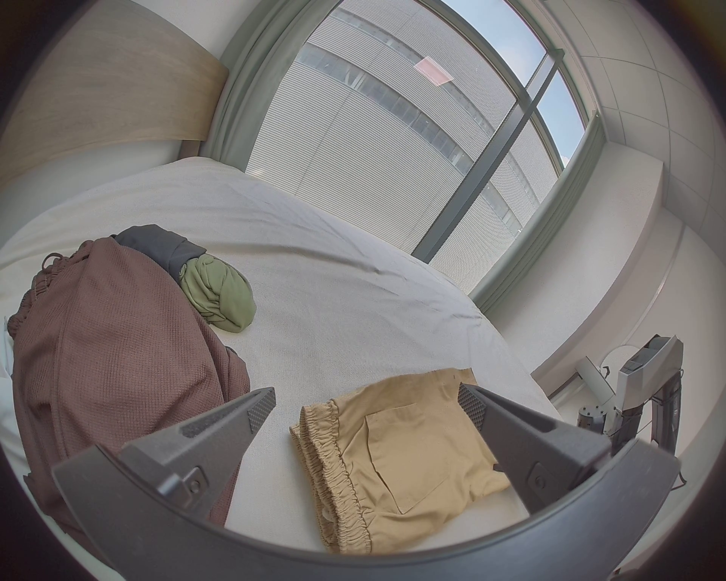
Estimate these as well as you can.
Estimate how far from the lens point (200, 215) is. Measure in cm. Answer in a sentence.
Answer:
The camera is separated from point (200, 215) by 37.0 cm.
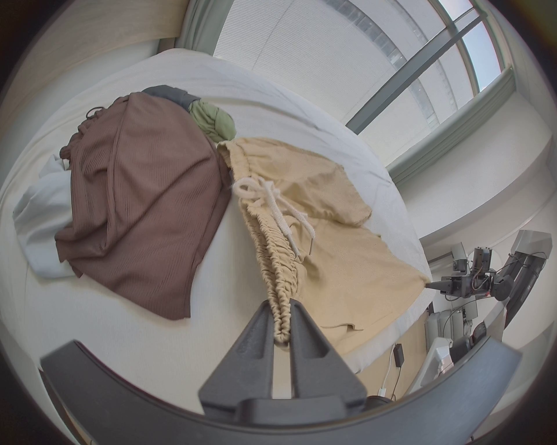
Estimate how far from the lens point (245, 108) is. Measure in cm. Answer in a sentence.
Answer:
The camera is separated from point (245, 108) by 40.2 cm.
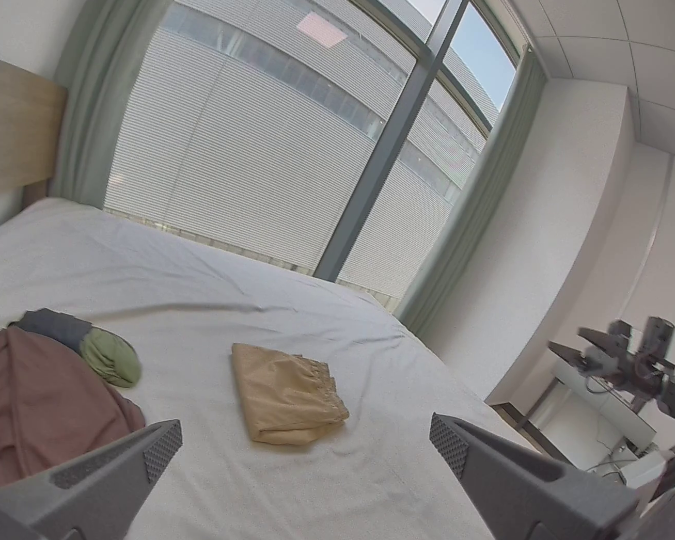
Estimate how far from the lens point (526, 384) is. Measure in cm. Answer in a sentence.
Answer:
The camera is separated from point (526, 384) by 210.5 cm.
